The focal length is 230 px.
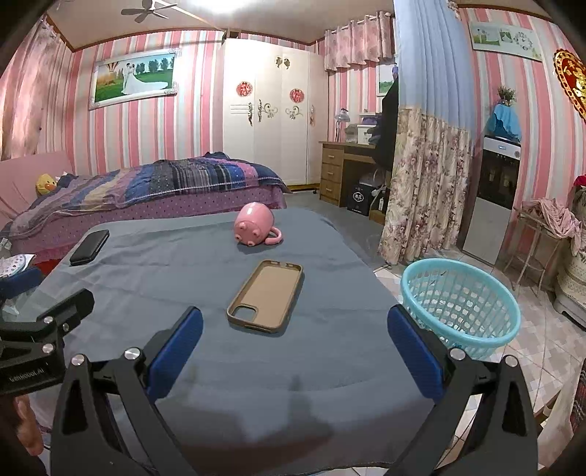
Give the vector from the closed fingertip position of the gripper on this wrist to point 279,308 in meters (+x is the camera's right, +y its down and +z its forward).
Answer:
(-0.020, 0.054, 0.165)

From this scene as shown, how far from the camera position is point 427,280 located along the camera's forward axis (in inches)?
16.26

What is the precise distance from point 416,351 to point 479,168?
2.08 metres

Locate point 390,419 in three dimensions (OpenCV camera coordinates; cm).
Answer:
(9.1, 16.9, 14.9)

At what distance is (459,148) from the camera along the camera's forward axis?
1.14 metres

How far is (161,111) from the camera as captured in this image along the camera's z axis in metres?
2.29

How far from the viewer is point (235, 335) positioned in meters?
0.25

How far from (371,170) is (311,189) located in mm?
1158

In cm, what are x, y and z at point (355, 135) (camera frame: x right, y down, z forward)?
(75.0, -127.9, 245.9)

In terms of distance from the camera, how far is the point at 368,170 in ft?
7.66

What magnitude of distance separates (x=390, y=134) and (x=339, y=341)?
176.3 centimetres

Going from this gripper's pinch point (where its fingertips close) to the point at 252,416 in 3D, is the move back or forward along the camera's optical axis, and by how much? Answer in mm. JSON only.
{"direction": "forward", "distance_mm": 27}

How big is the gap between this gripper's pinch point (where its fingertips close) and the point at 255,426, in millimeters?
134

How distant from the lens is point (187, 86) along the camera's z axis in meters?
2.31

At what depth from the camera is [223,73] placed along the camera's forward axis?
2.06m

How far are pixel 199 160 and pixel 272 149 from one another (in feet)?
3.60

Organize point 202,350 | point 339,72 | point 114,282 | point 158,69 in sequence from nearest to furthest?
point 202,350
point 114,282
point 158,69
point 339,72

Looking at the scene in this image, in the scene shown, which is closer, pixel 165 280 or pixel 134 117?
pixel 165 280

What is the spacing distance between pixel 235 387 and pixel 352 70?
340.3 cm

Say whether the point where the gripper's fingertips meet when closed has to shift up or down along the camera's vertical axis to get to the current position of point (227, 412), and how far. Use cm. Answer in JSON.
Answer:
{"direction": "down", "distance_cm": 12.2}

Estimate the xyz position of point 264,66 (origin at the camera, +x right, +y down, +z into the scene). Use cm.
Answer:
(-37.6, -222.5, 224.3)

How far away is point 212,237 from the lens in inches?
18.99

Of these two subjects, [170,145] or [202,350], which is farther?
[170,145]

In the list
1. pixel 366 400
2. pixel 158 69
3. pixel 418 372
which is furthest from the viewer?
pixel 158 69

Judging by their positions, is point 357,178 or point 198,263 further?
point 357,178

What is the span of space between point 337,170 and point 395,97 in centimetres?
113.8

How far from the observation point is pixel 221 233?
0.51m
